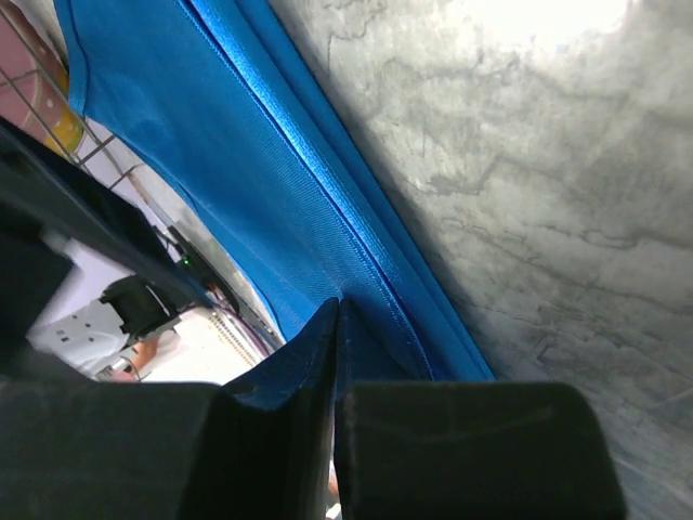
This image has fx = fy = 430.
1. How far into the scene is the spot at pixel <526, 256>, counting from the camera, in inches? Just the number.
2.5
2. quick check: the spot at pixel <100, 88> or the spot at pixel <497, 250> closer to cam?
spot at pixel <497, 250>
3. Between the spot at pixel <377, 355> and the spot at pixel <190, 163>, which is at greater depth?
spot at pixel <190, 163>
4. The spot at pixel <511, 408> vs the spot at pixel <115, 377>, which is nearer the lens?
spot at pixel <511, 408>
5. If I drew a straight line from the spot at pixel <190, 163> to the spot at pixel <511, 408>, how long would it be, in inches? Just the number.
7.4
6. how far is the spot at pixel <526, 256> from the spot at pixel <377, 355> in real life
In inches, please. Just the number.
1.7
